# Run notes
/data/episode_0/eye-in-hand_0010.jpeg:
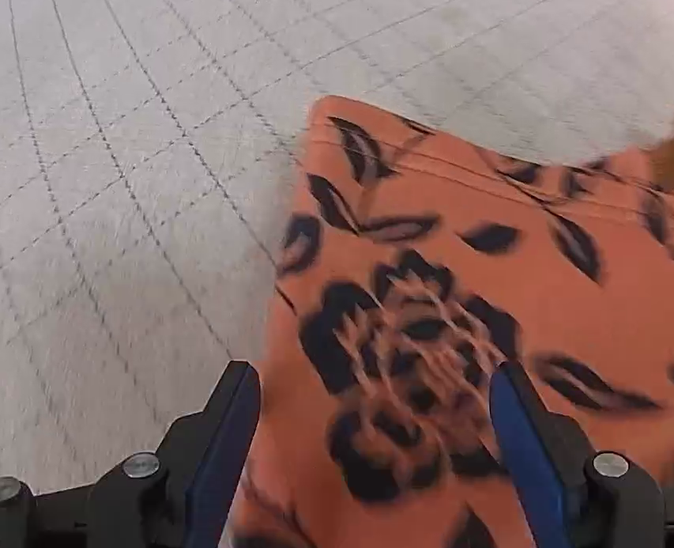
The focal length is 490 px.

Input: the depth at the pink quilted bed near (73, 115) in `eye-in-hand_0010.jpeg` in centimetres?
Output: 21
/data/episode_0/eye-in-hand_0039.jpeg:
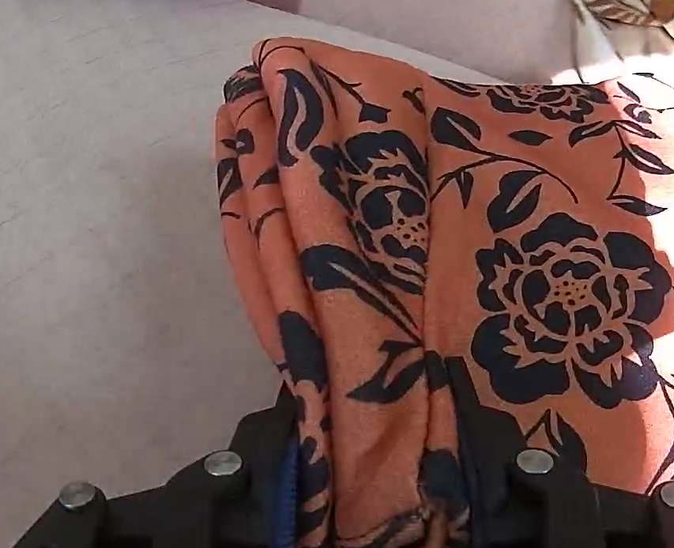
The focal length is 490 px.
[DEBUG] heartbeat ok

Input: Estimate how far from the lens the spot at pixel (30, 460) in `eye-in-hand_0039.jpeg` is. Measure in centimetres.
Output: 17
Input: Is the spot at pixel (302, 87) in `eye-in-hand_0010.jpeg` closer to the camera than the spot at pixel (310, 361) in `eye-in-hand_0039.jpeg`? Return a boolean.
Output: False
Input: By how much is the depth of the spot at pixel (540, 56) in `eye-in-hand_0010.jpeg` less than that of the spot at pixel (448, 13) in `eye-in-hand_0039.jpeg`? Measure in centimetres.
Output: 28
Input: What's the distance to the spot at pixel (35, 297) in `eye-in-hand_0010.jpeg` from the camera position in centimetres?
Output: 17
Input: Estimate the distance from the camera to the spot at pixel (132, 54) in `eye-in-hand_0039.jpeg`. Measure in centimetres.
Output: 33
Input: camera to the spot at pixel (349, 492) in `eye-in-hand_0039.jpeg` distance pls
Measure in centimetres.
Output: 9
